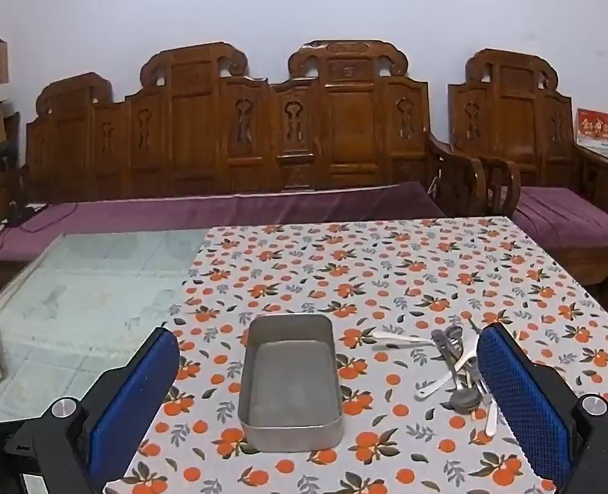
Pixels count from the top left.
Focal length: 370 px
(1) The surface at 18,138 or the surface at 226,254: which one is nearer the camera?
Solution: The surface at 226,254
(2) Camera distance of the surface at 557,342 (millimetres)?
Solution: Around 498 millimeters
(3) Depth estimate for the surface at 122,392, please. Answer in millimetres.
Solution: Around 82 millimeters
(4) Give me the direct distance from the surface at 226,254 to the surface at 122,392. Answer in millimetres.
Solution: Around 775 millimeters
